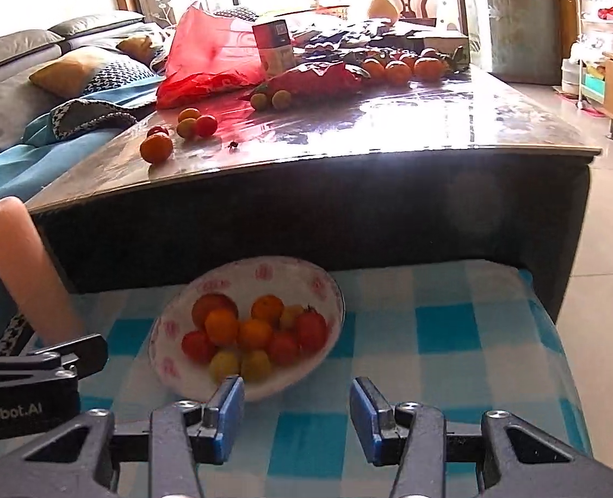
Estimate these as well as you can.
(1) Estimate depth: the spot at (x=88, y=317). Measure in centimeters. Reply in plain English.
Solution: Approximately 45.6 centimetres.
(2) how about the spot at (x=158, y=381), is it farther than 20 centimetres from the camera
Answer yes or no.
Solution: yes
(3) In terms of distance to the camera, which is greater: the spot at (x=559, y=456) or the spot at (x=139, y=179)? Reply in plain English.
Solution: The spot at (x=139, y=179) is deeper.
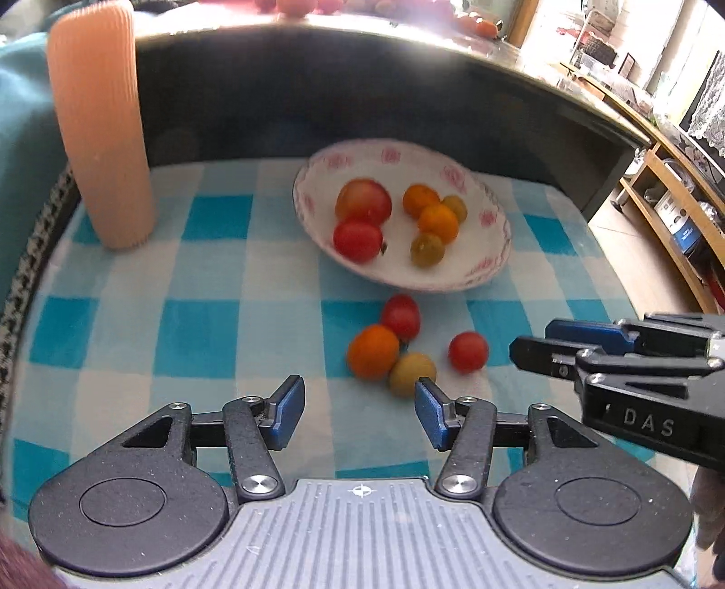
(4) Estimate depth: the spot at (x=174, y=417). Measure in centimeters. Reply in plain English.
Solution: Approximately 8.5 centimetres.
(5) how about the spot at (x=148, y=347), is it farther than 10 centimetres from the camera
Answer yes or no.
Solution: yes
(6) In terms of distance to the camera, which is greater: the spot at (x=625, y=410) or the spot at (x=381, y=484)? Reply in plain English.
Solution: The spot at (x=625, y=410) is deeper.
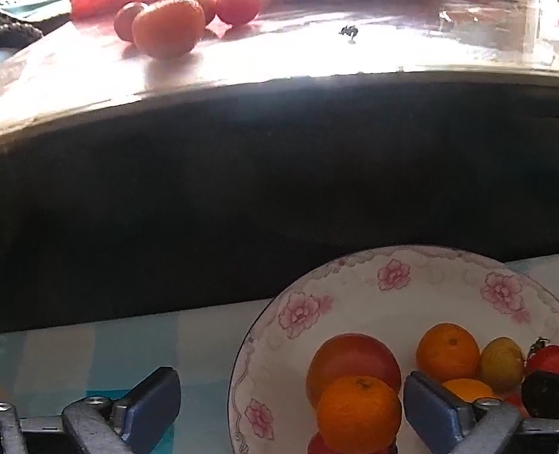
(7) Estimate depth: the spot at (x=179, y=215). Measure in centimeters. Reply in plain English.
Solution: Approximately 22.2 centimetres.
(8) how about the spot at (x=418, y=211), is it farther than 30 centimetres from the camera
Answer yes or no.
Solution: no
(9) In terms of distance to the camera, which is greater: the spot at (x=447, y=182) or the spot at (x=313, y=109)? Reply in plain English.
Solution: The spot at (x=447, y=182) is deeper.
